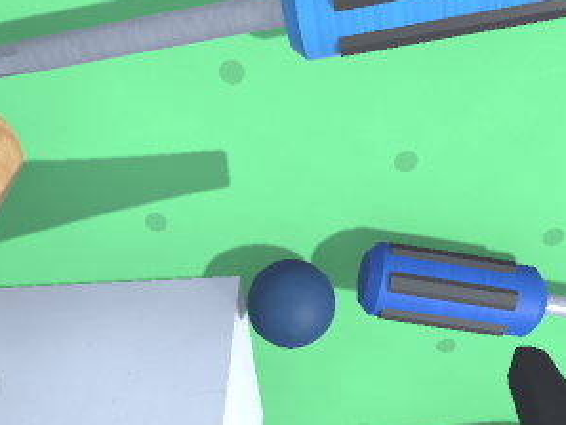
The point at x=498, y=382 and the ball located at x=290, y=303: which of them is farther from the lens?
the point at x=498, y=382
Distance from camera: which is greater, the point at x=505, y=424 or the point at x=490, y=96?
the point at x=505, y=424
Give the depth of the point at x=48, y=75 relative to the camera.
0.172 meters
